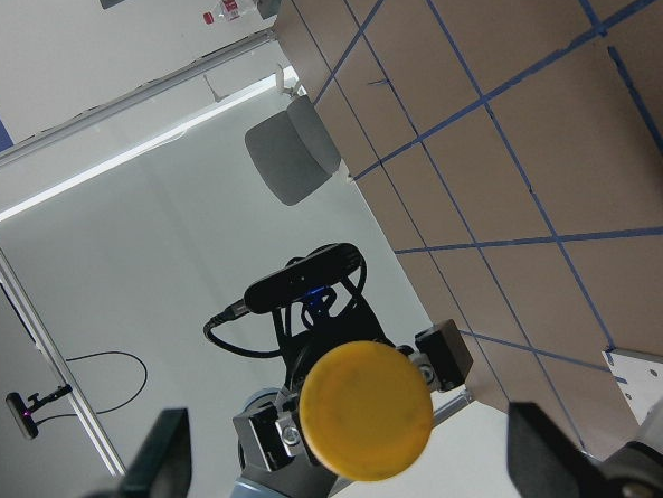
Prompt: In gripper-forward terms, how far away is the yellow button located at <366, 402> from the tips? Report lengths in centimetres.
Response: 1 centimetre

